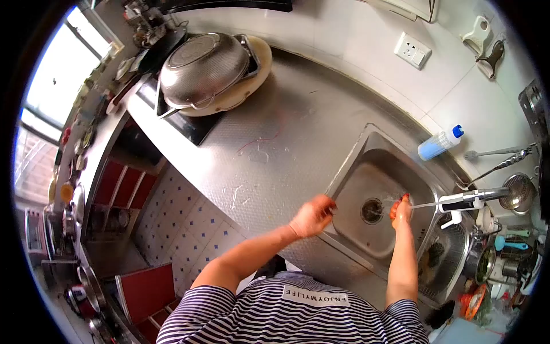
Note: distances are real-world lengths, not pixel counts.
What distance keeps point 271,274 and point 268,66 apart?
28.41 inches

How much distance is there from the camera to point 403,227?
0.409m

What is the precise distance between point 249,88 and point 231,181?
0.963ft

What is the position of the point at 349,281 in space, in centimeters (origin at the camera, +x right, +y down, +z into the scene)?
(19.9, 30.9, 44.4)

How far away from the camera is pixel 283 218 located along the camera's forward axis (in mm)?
488

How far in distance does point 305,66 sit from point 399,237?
28.24 inches

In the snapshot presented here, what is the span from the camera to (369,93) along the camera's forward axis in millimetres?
512

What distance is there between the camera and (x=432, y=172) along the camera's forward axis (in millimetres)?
464

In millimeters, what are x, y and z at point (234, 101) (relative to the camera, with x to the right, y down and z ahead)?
(-152, -238, 483)

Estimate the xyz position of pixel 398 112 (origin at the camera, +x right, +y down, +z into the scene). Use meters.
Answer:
(0.406, -0.239, 0.495)

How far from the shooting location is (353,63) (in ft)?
1.522

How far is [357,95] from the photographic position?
54.2 centimetres

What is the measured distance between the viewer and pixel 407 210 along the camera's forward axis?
427 millimetres

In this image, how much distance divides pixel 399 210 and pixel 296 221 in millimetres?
327

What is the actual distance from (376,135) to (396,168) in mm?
175

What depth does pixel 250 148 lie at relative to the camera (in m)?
0.536

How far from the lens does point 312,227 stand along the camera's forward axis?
38.4 cm
